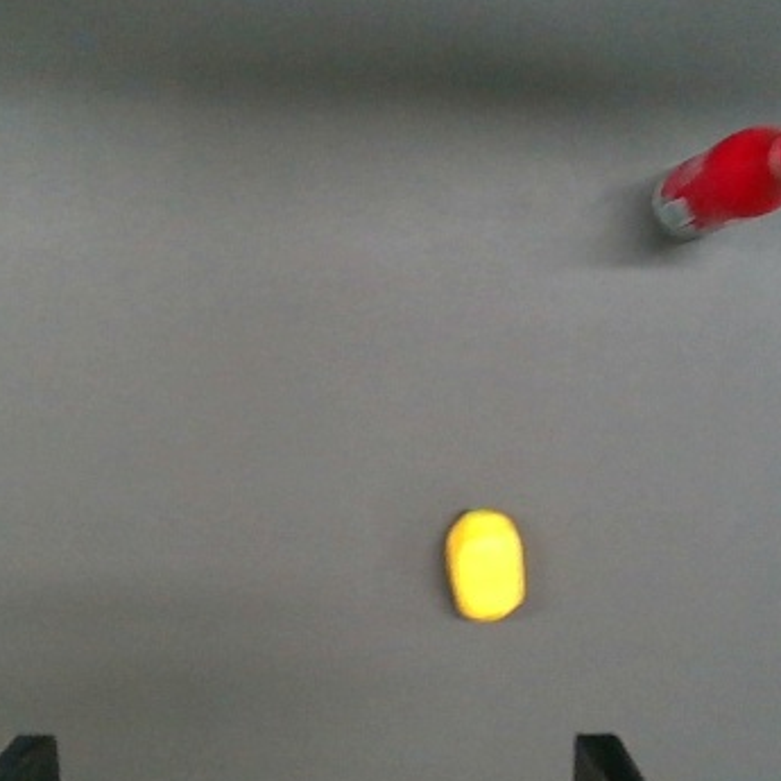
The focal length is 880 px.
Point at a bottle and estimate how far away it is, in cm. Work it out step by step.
Location: (730, 179)
Edges: (731, 137), (769, 212)
Apparent size = √((769 - 731)² + (212 - 137)²) = 84 px
Real size ≈ 4.7 cm
Distance from the camera = focal length × real size / apparent size = 880 × 4.7 / 84 = 49.2 cm
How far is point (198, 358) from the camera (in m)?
0.63
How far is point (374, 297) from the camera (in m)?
0.62
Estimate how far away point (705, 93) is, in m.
0.60
